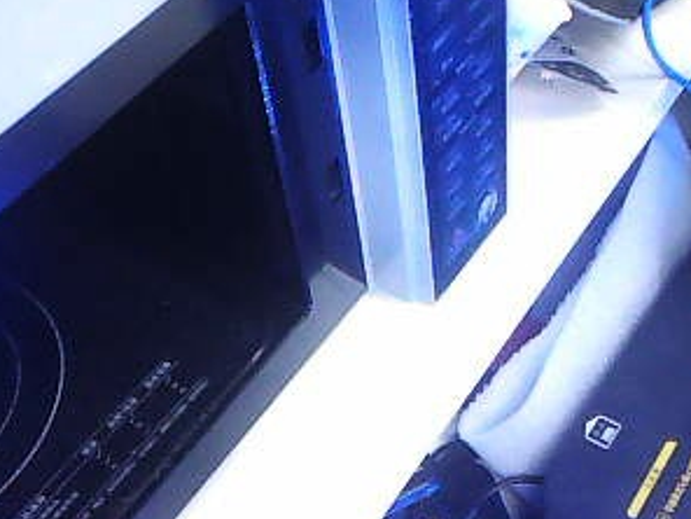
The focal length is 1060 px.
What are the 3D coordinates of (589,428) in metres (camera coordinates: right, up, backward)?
(0.178, -0.123, -0.798)

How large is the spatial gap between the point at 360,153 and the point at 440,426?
0.145 meters

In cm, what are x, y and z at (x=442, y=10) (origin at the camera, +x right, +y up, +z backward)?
(4.0, 10.2, -43.2)

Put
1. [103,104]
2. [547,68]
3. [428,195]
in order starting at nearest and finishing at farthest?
[103,104], [428,195], [547,68]

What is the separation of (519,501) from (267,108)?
0.524 m

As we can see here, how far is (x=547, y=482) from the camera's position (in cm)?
77.5

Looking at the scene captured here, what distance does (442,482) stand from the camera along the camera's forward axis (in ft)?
2.936

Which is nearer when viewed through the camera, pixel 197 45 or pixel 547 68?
pixel 197 45

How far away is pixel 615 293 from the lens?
873mm

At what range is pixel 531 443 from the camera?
0.820 meters

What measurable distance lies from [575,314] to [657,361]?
6.8 centimetres

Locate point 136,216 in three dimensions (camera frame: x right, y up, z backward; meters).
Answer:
(-0.112, 0.023, -0.561)

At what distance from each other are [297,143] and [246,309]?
0.353 feet

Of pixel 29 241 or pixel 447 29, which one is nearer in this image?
pixel 447 29

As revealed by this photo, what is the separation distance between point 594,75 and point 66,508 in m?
0.413

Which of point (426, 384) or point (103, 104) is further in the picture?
point (426, 384)

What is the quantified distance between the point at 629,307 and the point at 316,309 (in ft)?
1.413

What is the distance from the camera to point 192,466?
1.607 ft

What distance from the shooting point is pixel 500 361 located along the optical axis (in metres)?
0.815

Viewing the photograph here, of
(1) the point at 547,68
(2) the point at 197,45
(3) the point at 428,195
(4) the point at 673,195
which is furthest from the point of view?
(4) the point at 673,195

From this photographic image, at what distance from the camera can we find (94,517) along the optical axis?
0.465 meters

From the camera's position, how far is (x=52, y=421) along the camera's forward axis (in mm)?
497

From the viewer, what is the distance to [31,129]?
31.3cm
